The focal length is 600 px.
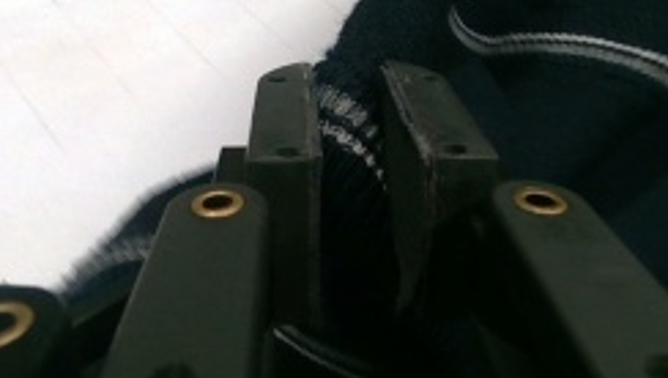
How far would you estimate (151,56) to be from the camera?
21.3cm

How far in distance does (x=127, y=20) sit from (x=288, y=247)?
0.563ft

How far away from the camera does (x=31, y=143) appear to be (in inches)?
7.19

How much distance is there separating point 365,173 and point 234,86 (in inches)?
4.61

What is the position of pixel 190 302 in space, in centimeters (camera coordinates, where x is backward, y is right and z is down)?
(-6.1, -1.5, 1.2)

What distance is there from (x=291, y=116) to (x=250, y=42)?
13.7cm

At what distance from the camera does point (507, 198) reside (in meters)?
0.080

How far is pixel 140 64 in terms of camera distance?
21.0 centimetres

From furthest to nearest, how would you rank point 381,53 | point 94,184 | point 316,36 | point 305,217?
point 316,36, point 94,184, point 381,53, point 305,217

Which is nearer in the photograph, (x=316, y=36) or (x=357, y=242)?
(x=357, y=242)

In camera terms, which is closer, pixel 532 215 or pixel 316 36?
pixel 532 215

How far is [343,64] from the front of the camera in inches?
4.57

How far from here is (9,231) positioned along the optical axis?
0.164m

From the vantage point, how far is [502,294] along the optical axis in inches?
2.98

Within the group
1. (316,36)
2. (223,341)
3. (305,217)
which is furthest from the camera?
(316,36)

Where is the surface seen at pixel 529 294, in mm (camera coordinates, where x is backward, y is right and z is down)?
(-67, 22, 12)

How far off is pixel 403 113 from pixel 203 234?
0.039 m

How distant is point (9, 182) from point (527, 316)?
159 mm

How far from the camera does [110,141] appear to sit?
187mm

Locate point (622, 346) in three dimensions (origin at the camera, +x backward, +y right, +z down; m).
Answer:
(-0.057, 0.027, 0.015)

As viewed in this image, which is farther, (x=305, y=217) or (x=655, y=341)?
(x=305, y=217)

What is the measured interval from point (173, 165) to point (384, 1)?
0.091 meters

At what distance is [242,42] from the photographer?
0.223 metres
